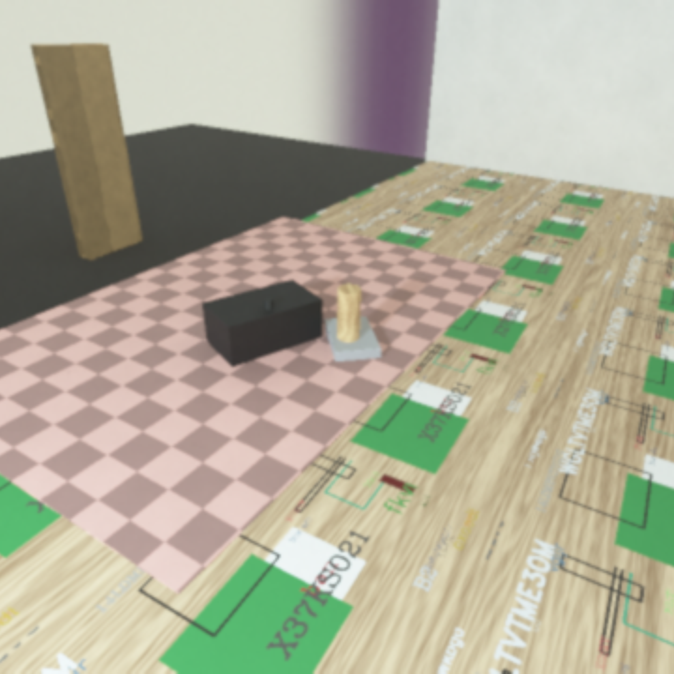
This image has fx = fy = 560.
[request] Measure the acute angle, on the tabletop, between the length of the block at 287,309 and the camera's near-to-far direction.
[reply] 55°
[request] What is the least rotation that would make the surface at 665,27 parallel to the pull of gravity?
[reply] 0°
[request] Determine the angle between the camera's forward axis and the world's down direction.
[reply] 60°
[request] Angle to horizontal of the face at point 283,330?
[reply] 90°
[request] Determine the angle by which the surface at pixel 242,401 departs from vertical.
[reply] 90°
